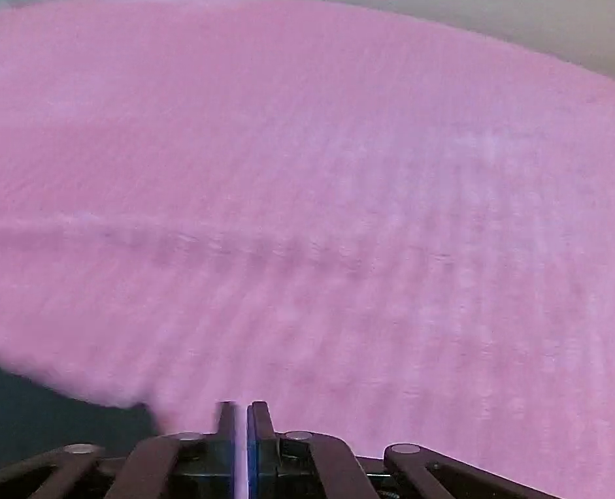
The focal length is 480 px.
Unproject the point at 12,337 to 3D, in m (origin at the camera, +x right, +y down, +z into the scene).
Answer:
(-0.130, 0.037, 0.180)

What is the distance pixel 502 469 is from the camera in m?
0.154

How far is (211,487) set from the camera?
0.267 feet

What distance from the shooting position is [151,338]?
187mm

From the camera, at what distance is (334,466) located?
0.264ft

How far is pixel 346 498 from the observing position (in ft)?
0.226

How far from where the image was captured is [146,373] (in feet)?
0.574

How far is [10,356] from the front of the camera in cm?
17.2

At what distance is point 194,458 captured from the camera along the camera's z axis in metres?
0.087

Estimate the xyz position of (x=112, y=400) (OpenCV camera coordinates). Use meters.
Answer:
(-0.073, 0.057, 0.164)

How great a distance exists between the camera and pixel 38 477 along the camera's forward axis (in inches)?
2.65

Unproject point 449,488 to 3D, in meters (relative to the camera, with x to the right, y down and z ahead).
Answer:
(0.027, 0.042, 0.077)
